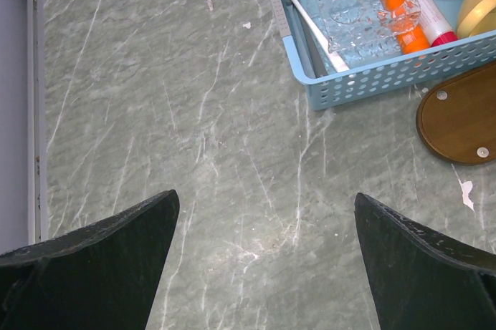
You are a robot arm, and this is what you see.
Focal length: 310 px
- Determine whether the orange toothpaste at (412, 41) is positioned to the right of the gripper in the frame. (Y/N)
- Y
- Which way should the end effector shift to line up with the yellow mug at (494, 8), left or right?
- right
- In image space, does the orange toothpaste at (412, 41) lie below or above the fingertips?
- above
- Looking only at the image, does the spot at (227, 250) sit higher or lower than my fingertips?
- lower
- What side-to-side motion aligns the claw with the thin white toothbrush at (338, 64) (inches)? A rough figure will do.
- right: 3 in
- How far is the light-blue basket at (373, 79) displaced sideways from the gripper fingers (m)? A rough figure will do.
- right: 0.11 m
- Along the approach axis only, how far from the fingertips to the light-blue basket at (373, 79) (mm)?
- approximately 206 mm
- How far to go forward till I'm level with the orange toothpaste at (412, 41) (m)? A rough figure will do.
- approximately 0.27 m
